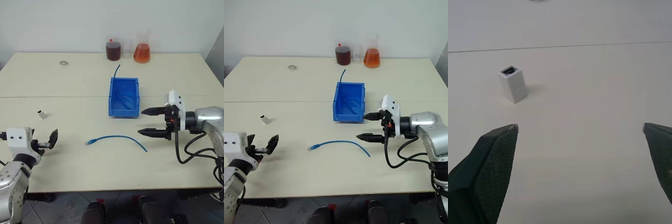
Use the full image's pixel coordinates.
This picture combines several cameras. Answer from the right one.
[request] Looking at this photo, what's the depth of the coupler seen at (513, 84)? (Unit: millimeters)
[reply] The depth is 190 mm.
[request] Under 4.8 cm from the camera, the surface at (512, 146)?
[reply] No.
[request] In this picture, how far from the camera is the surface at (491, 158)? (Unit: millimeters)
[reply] Approximately 67 mm.
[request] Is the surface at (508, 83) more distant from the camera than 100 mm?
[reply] Yes.
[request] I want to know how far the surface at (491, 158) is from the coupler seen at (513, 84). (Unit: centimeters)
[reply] My estimate is 13.3 cm.
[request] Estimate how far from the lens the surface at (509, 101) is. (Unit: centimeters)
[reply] 20.3 cm.
